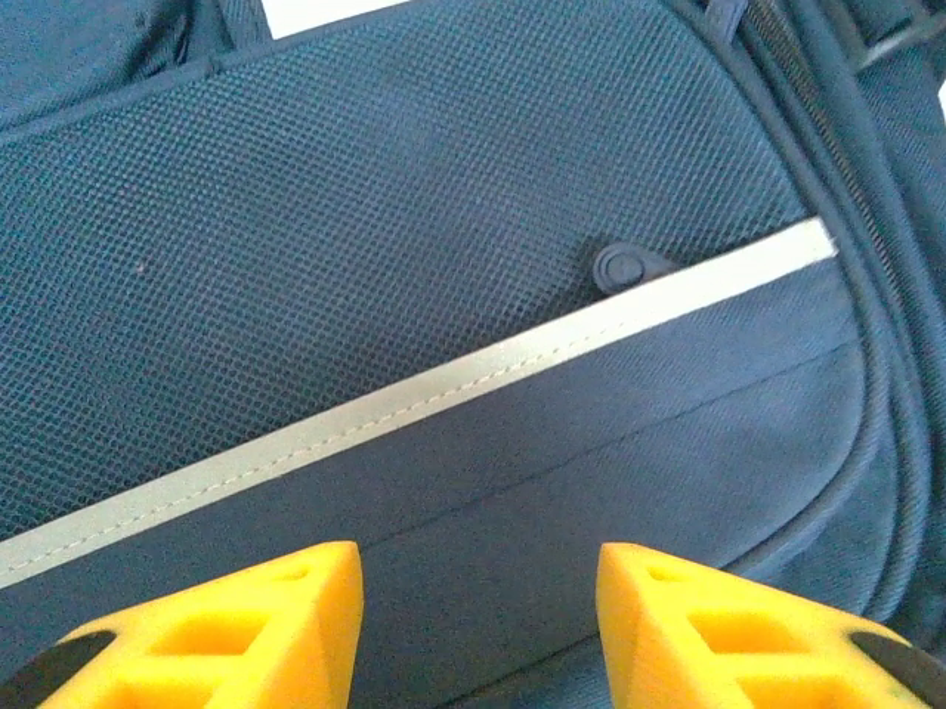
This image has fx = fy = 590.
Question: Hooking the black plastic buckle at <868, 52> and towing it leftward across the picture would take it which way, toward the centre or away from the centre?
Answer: toward the centre

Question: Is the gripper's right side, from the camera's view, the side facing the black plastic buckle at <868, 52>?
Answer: yes

